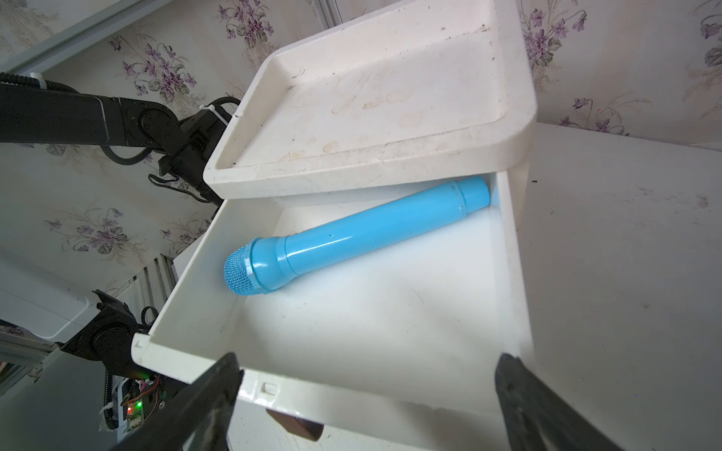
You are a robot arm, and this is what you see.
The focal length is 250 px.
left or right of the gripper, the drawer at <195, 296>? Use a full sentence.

Relative to the gripper, the drawer at <195, 296> is on the left.

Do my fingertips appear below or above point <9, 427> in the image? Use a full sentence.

In the image, the fingertips are above point <9, 427>.

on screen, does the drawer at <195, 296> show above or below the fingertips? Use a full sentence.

In the photo, the drawer at <195, 296> is above the fingertips.

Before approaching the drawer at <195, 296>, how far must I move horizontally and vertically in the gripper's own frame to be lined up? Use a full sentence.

To line the gripper up with the drawer at <195, 296> in its own frame, it should move 14 cm to the left and 6 cm down.

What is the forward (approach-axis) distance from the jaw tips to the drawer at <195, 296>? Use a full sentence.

The remaining forward travel before the fingers are even with the drawer at <195, 296> is 10 cm.

